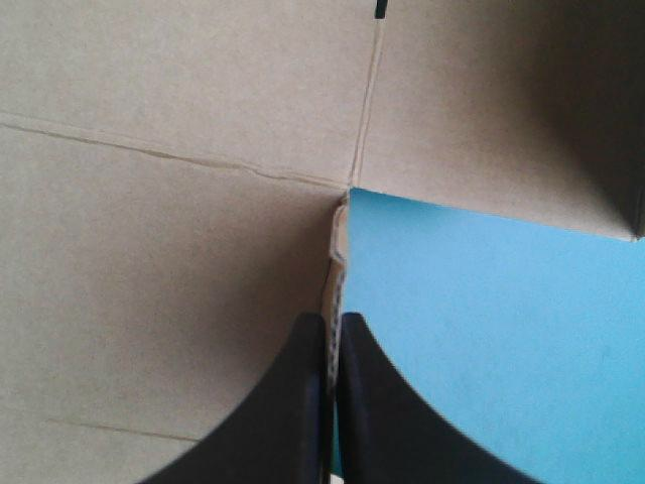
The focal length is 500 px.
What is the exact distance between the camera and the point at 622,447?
0.916 feet

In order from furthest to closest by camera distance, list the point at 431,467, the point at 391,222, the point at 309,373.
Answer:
1. the point at 391,222
2. the point at 309,373
3. the point at 431,467

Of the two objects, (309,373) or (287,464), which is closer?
(287,464)

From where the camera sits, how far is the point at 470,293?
0.825 ft

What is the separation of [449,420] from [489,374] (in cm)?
3.1

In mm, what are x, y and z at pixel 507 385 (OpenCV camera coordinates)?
(96, 86, 259)

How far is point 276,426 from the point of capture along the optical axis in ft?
0.241

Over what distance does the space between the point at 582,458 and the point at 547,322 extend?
80 mm

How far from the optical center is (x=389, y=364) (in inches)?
3.68

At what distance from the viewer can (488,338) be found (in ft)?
0.837

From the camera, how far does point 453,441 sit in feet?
0.227

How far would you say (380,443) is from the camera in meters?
0.068

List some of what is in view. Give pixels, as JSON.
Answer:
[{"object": "box floor", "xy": [181, 202]}]

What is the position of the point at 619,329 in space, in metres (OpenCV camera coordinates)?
(0.162, 0.060, 0.274)

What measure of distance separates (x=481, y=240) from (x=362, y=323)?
15.8cm

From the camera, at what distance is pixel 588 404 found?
0.892 ft

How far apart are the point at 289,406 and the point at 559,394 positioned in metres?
0.239
